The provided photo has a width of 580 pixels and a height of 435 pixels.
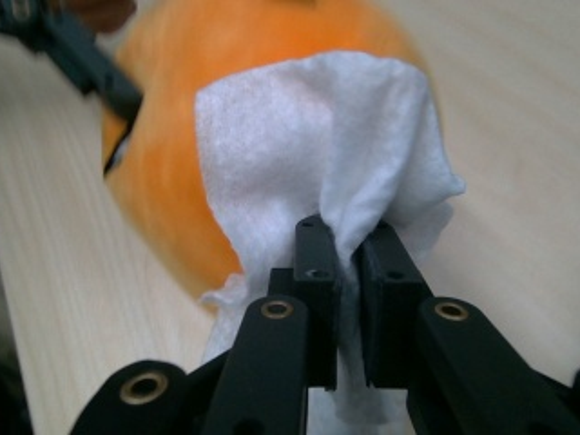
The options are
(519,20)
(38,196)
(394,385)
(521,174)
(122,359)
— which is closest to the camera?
(394,385)

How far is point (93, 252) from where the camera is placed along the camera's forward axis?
7.96 inches

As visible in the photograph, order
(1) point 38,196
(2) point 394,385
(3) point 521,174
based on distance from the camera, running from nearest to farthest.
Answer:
(2) point 394,385 < (3) point 521,174 < (1) point 38,196

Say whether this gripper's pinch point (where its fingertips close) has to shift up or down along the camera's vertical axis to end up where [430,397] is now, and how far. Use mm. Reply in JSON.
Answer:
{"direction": "down", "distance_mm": 24}

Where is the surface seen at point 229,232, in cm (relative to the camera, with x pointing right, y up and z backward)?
(-1.5, -0.4, -9.7)

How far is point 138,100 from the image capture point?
0.431 ft

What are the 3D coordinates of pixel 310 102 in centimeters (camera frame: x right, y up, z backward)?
(0.5, 2.7, -9.4)

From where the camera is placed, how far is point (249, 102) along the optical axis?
9.8 centimetres

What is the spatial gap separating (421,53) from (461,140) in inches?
3.15

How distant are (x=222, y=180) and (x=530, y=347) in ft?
0.45

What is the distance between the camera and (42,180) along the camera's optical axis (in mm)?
235

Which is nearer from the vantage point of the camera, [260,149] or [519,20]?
[260,149]

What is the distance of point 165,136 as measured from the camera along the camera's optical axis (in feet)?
0.40

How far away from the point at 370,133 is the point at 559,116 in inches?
7.17

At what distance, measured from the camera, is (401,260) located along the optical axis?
0.08 meters

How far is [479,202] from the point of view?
19.0cm

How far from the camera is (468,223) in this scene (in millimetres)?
184

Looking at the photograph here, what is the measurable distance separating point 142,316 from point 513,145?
20.5 centimetres

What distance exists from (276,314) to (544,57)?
0.868 ft

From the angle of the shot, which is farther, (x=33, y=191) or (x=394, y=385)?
(x=33, y=191)

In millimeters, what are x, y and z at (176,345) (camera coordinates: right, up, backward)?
(-48, -55, -170)

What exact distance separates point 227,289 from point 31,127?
235 mm

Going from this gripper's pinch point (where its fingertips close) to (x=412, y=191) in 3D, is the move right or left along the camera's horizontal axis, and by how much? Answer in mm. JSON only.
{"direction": "right", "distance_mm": 19}

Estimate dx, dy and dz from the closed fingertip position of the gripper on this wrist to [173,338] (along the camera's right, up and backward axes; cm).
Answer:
(-6.2, -4.6, -6.0)

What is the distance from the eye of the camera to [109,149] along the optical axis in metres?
0.14

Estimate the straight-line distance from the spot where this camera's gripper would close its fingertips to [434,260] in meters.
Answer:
0.08
